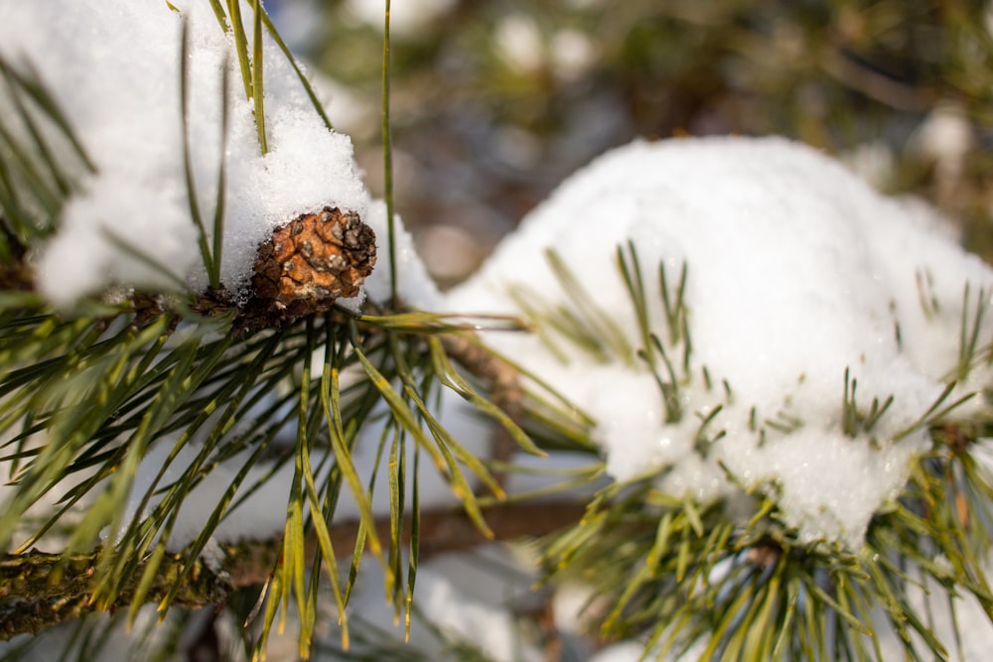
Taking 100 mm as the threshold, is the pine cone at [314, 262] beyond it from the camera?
yep

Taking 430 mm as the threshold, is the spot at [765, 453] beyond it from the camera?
nope

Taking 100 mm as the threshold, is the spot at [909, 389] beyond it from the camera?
yep

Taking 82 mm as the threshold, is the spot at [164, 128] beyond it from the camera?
yep

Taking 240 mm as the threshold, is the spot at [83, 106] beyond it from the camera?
nope

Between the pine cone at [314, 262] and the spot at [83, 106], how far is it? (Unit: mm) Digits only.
57

